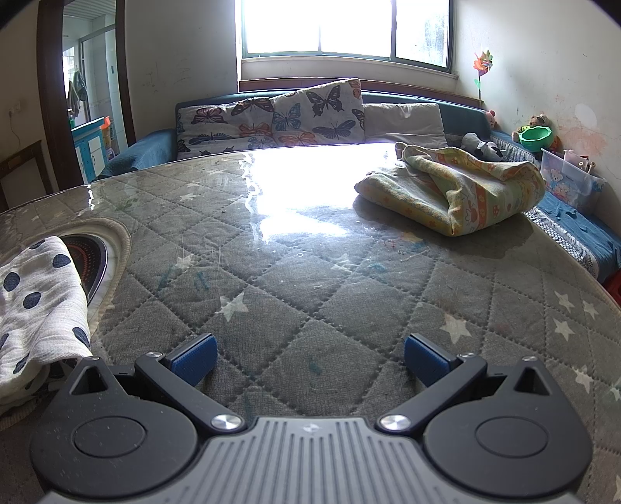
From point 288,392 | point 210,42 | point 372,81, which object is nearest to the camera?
point 288,392

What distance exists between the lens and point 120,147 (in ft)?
10.249

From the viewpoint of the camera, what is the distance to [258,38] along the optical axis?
1987mm

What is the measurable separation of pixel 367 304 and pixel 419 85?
291.7 cm

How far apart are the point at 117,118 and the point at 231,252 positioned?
437.8 centimetres

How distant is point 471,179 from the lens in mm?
266

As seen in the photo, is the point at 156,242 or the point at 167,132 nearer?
the point at 156,242

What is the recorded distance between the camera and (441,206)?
288 millimetres

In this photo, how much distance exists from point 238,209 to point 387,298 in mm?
193

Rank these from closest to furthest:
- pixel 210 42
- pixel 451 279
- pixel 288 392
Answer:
1. pixel 288 392
2. pixel 451 279
3. pixel 210 42

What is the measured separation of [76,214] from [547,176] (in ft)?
6.799

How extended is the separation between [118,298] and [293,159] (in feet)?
1.153

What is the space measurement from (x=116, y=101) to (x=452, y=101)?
167.56 inches

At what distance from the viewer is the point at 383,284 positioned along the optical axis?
208 millimetres

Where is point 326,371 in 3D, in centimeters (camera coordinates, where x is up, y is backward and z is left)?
(-5.6, -15.2, -0.9)

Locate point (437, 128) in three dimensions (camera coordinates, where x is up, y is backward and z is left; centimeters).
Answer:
(95.8, -168.2, -87.1)

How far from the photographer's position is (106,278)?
8.45 inches

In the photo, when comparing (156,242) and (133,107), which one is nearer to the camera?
(156,242)

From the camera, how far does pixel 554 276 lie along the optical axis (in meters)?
0.213

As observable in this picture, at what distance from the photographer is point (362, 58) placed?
6.892 ft

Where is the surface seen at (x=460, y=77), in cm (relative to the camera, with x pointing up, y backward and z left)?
(191.4, -215.2, -149.8)

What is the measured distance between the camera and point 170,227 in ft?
0.920

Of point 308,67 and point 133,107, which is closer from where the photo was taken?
point 133,107
